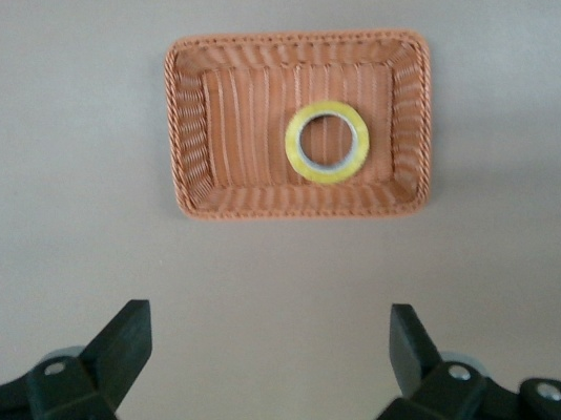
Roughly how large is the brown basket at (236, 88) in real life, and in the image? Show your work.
Actual size: about 34.5 cm
Opposite edges: (169, 127), (429, 122)
Apparent size = sqrt((429 - 169)^2 + (127 - 122)^2) = 260 px
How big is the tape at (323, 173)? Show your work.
Actual size: about 11.6 cm
Opposite edges: (285, 142), (368, 142)
Apparent size = 368 - 285 = 83 px
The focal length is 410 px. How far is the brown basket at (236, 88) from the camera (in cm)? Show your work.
Distance = focal length * actual size / apparent size = 410 * 34.5 / 260 = 54.4 cm
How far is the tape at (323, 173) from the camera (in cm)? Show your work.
Distance = focal length * actual size / apparent size = 410 * 11.6 / 83 = 57.3 cm
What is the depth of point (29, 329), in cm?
66.9
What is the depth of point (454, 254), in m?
0.629
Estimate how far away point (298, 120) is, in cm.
56.6
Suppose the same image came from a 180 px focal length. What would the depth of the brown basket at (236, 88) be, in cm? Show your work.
Distance = focal length * actual size / apparent size = 180 * 34.5 / 260 = 23.9 cm
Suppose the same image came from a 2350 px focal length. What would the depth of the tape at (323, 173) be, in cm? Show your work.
Distance = focal length * actual size / apparent size = 2350 * 11.6 / 83 = 328.4 cm
